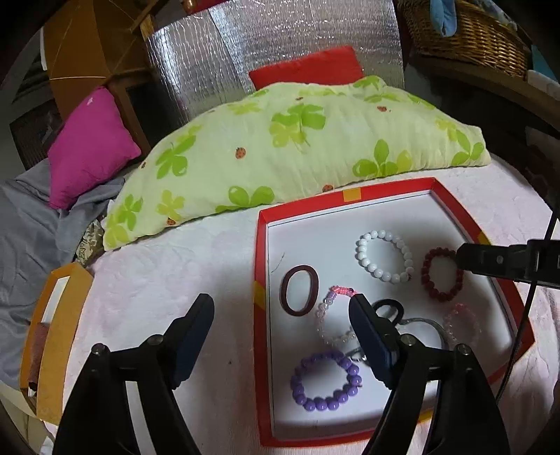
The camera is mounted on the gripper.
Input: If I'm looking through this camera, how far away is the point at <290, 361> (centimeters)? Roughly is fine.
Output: 17
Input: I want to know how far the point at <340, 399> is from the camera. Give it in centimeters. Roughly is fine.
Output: 13
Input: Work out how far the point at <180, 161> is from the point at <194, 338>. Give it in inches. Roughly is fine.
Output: 13
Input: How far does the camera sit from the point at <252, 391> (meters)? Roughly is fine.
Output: 0.16
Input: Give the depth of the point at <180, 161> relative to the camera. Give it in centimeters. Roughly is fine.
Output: 33
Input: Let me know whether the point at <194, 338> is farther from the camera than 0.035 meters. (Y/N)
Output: Y
